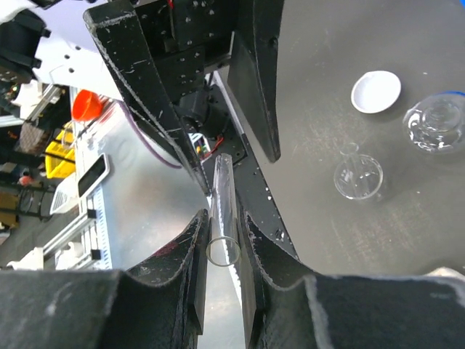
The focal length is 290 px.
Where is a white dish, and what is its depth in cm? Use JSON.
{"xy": [376, 90], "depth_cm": 41.3}
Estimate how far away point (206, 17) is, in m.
0.160
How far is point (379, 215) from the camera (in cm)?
39.3
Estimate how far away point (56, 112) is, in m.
1.471
